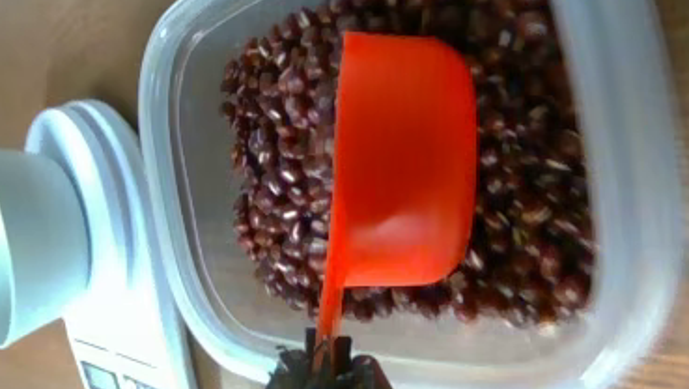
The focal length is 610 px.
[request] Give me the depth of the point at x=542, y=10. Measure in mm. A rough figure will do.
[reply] ~130 millimetres.
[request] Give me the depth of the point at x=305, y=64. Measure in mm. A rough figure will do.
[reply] ~183 millimetres.
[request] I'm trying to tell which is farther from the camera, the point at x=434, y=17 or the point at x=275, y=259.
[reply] The point at x=275, y=259.
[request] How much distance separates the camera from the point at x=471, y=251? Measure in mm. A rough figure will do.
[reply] ~158 millimetres.
